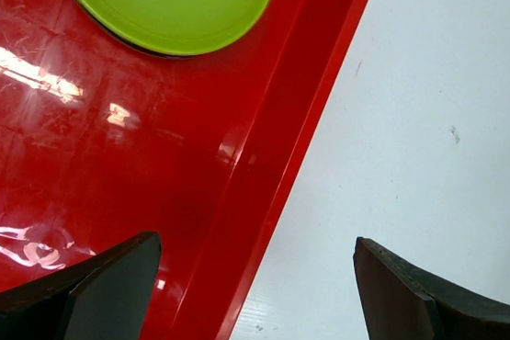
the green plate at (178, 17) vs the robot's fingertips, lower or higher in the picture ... higher
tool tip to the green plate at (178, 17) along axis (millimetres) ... 166
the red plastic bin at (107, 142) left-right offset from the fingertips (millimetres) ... left 123
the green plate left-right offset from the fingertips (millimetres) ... left 56
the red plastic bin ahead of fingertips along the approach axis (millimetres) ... 132
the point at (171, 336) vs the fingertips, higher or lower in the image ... lower
